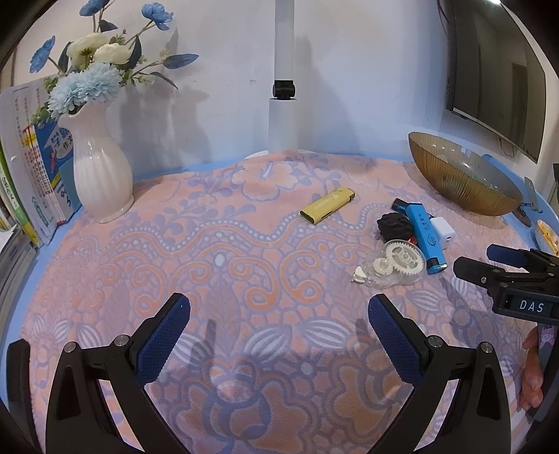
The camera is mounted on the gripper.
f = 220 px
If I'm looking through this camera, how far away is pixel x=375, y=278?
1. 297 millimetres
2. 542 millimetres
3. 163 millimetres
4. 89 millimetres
3. 163 millimetres
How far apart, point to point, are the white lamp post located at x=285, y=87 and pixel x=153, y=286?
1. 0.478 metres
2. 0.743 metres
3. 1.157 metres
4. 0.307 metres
4. 0.307 metres
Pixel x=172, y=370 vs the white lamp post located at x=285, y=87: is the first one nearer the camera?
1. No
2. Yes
2. Yes
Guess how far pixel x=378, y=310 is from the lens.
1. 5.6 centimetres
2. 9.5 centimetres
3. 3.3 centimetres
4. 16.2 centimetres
2. 9.5 centimetres
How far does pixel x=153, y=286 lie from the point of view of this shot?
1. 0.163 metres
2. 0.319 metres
1. 0.163 metres
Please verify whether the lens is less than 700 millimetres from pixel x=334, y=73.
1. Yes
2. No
1. Yes
